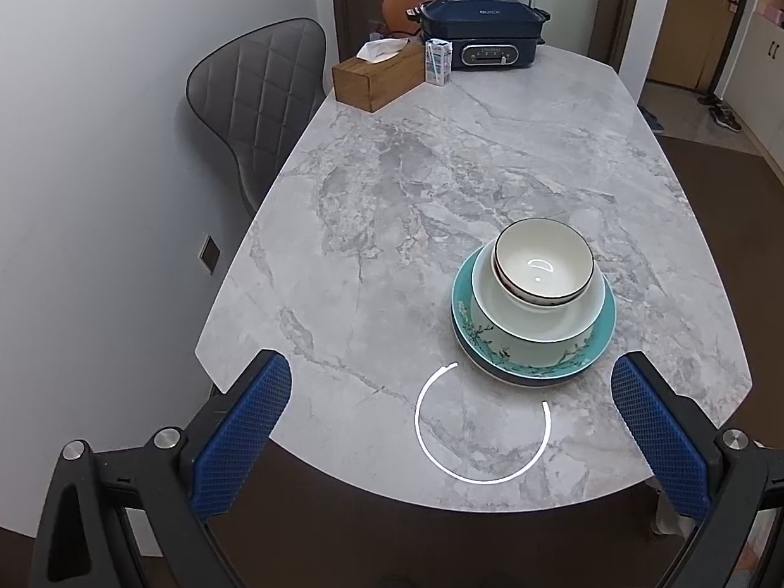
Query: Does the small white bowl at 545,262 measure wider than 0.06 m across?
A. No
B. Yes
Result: B. Yes
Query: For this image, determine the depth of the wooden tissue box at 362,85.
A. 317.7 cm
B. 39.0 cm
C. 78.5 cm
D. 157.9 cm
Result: C. 78.5 cm
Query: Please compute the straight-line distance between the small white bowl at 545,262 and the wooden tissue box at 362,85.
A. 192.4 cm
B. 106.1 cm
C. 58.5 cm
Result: C. 58.5 cm
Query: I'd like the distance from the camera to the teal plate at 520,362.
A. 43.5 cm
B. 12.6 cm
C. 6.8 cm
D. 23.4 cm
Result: A. 43.5 cm
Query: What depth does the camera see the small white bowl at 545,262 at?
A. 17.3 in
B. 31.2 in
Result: A. 17.3 in
